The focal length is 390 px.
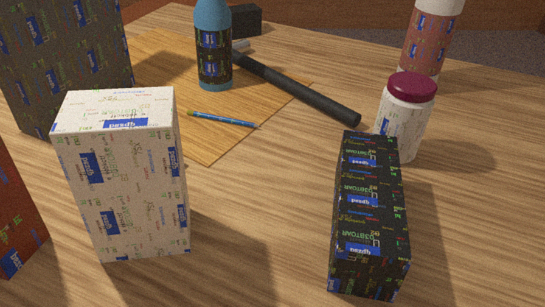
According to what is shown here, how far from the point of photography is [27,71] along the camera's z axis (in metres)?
0.505

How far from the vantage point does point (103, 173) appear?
13.35 inches

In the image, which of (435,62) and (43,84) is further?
(435,62)

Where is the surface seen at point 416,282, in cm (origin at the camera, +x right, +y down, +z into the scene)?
(15.5, 13.9, 41.4)

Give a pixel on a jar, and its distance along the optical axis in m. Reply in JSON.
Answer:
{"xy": [406, 111], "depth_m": 0.502}

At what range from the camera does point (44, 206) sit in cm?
47.2

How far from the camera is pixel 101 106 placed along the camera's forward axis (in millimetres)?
338

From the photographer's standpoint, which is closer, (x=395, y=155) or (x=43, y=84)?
(x=395, y=155)

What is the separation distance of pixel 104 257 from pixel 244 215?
0.161 metres

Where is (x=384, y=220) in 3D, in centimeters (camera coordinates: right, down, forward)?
(11.1, 6.7, 38.4)

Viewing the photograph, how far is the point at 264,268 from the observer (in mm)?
419

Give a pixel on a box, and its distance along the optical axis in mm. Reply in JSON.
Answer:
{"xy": [368, 219], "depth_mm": 384}

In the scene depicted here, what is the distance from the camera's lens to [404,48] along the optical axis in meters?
0.699

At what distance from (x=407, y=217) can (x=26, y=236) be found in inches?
17.15

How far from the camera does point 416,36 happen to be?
664mm

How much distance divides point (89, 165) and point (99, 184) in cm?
2.3

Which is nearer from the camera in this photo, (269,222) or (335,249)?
(335,249)

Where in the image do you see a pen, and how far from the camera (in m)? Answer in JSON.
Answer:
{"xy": [222, 119], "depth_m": 0.618}

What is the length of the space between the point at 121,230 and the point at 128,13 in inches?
78.36

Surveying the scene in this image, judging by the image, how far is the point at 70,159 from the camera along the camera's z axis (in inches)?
12.74
